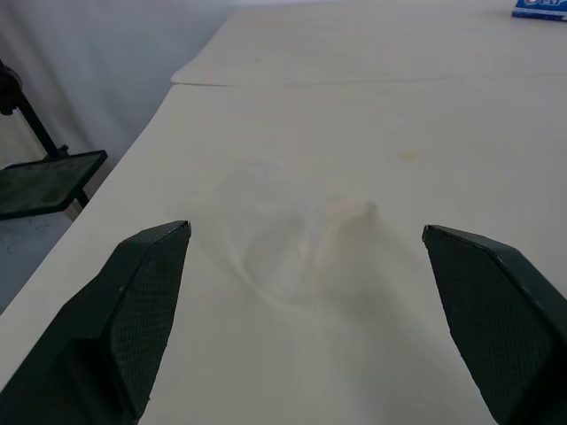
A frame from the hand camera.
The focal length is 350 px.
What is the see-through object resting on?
the table
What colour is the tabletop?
off-white
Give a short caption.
Gripper over a clear object on a table
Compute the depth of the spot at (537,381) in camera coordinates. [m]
0.06
